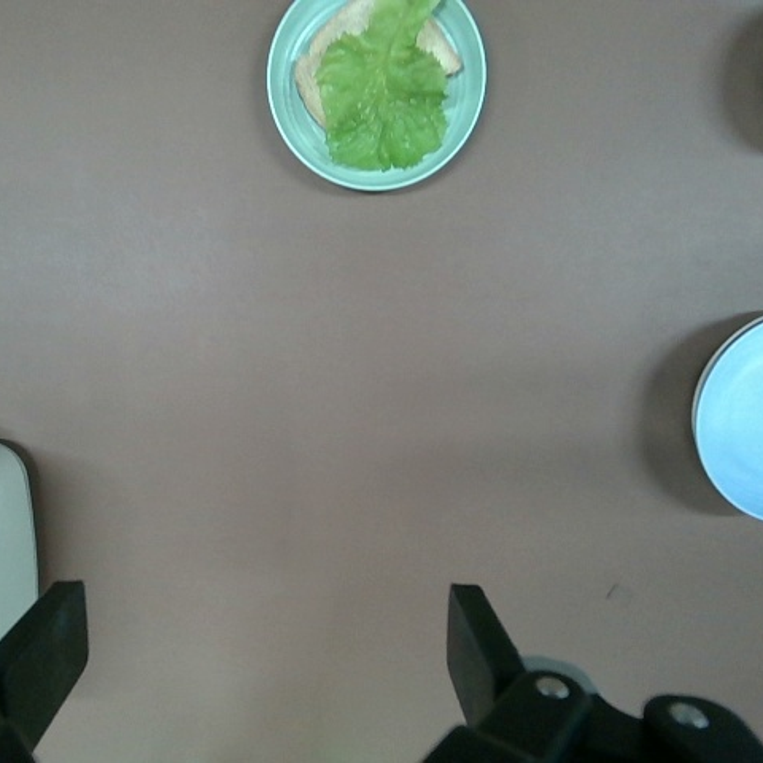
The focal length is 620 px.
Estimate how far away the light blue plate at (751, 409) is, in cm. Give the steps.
Physical size ≈ 18.3 cm
Opposite edges: (751, 323), (751, 514)
Size in the image = 514 - 323 = 191 px
Distance = focal length × physical size / size in the image = 620 × 18.3 / 191 = 59.4 cm
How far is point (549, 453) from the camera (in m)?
0.617
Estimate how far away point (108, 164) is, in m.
0.592
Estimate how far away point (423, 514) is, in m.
0.630
